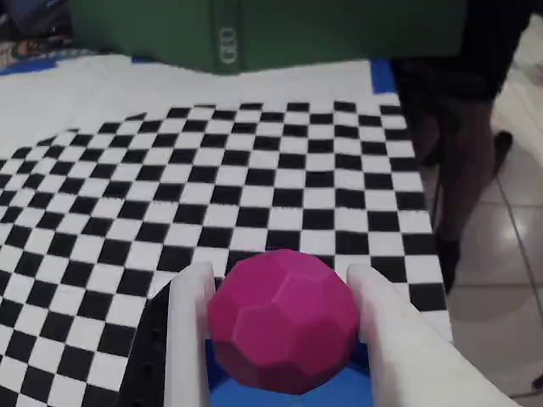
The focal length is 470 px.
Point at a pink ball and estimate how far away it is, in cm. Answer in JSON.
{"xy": [283, 313], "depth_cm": 9.4}
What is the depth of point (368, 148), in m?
0.35
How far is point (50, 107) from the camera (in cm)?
39.4
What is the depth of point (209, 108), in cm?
38.7
